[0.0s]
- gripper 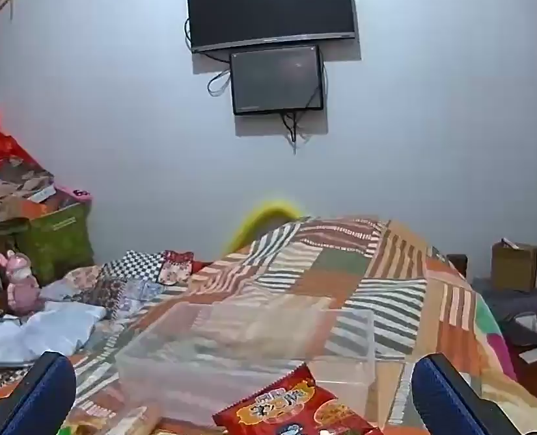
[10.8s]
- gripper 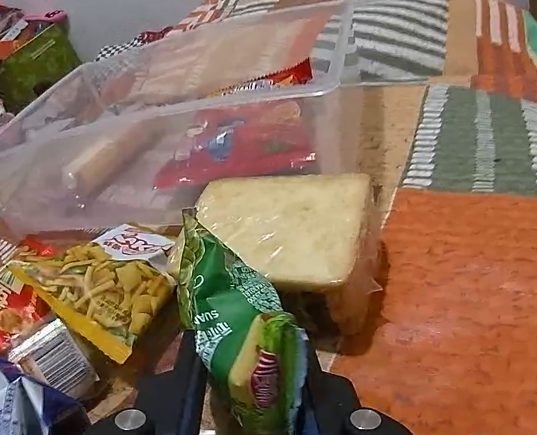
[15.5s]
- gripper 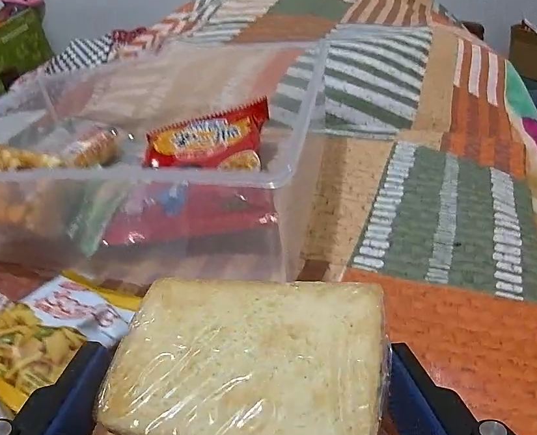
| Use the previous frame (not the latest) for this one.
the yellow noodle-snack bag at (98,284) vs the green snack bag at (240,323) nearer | the green snack bag |
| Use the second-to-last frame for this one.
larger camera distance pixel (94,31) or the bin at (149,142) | pixel (94,31) |
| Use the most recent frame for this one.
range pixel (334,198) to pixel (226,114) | 0.1 metres |
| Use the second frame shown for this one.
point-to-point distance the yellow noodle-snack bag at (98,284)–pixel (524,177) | 0.2 metres |
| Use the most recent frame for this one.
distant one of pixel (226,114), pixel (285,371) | pixel (226,114) |
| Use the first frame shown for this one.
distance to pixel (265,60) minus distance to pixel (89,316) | 0.6 metres |
